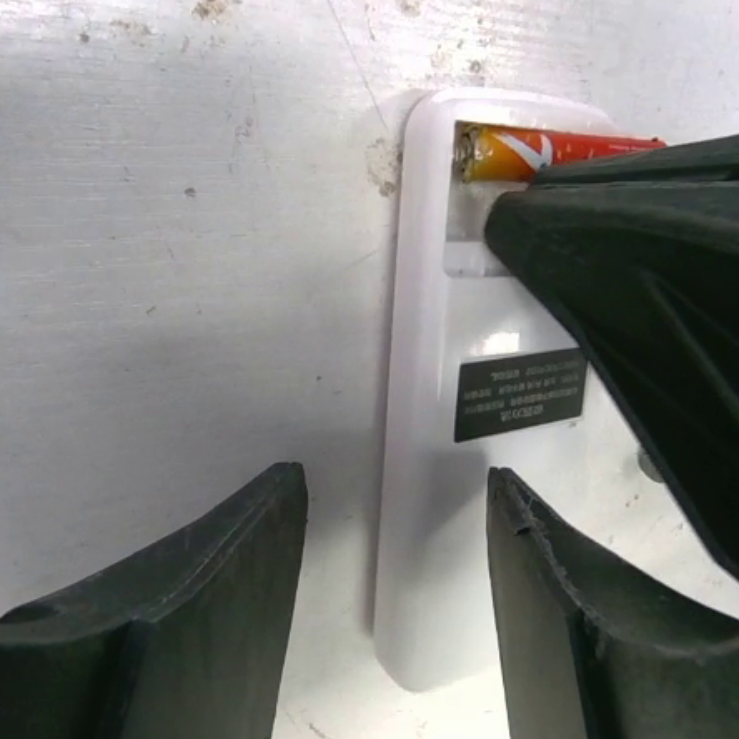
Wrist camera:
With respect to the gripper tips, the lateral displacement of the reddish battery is two centimetres right.
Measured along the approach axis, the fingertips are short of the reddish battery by four centimetres.
